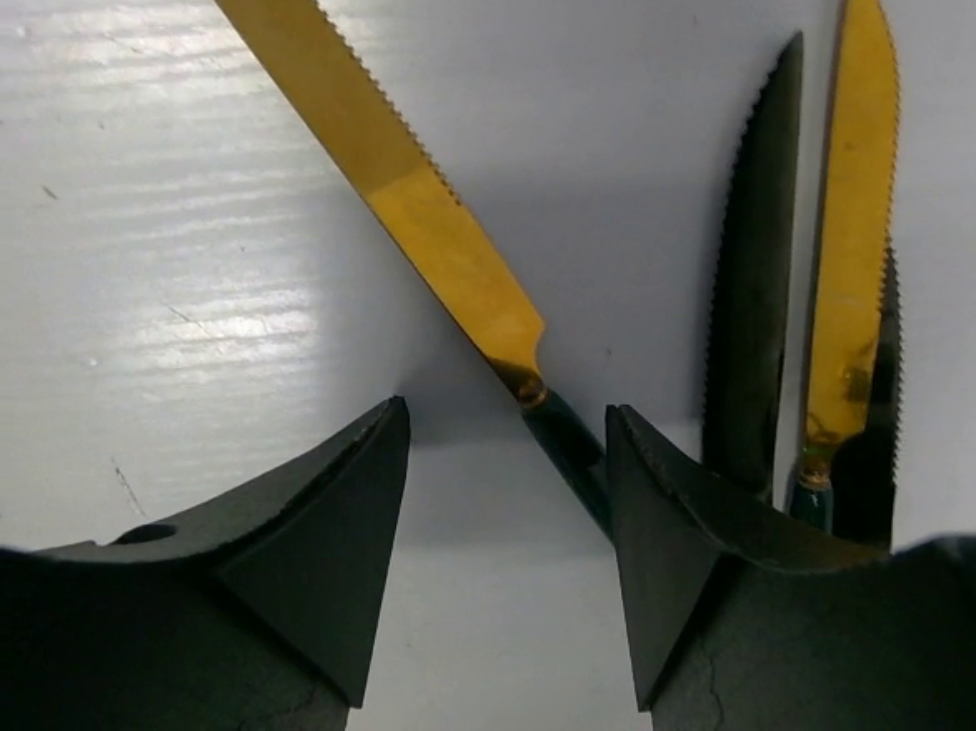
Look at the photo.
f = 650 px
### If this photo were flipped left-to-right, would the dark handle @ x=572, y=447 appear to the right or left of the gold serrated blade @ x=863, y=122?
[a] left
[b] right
[b] right

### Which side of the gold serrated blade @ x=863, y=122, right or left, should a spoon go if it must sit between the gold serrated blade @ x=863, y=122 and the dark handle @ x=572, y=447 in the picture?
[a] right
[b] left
[b] left

